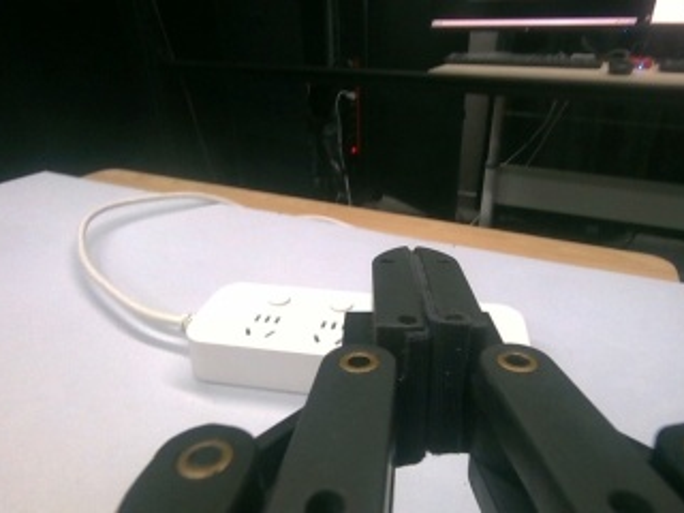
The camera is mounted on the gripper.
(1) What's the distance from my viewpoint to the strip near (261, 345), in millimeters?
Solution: Approx. 268 millimeters.
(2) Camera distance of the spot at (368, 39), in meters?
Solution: Approx. 2.081 meters.
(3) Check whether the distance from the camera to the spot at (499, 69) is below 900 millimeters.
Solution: No.
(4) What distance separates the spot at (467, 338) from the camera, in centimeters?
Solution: Approx. 7.7 centimeters.
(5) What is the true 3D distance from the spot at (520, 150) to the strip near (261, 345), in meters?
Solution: Approx. 1.982 meters.
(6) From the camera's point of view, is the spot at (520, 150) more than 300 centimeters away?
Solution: No.
